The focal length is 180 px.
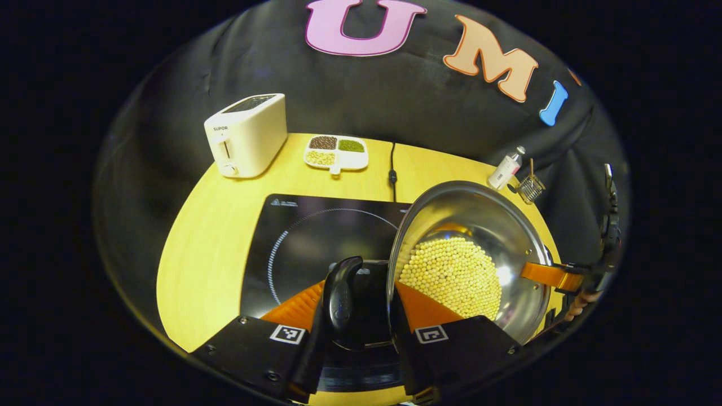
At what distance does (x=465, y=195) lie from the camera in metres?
0.18

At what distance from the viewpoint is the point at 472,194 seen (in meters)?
0.18

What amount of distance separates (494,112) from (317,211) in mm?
612

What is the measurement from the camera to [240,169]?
0.990 ft

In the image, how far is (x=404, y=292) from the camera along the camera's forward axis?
0.372 feet

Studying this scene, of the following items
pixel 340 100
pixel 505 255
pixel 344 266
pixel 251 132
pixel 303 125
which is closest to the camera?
pixel 344 266

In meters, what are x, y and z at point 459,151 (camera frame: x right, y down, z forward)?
(0.355, -0.219, 0.548)

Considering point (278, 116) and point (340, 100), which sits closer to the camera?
point (278, 116)

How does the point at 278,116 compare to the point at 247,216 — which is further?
the point at 278,116

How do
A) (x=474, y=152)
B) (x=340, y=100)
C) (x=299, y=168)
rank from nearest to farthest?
(x=299, y=168) → (x=340, y=100) → (x=474, y=152)

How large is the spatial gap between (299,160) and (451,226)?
35.5 cm

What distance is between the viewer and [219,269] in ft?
0.65

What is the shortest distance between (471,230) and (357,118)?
44.9 centimetres

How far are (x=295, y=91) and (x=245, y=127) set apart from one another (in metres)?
0.26

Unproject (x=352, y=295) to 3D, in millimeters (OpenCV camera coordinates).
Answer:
(-6, 66, 104)

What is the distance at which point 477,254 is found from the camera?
20.6 centimetres

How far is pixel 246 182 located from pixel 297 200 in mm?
164

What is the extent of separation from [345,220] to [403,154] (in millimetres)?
333

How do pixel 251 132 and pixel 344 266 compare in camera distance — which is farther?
pixel 251 132

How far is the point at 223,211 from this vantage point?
10.58 inches

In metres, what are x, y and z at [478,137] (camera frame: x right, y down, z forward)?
(0.407, -0.267, 0.483)

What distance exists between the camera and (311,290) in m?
0.12

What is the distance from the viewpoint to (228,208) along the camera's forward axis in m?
0.27
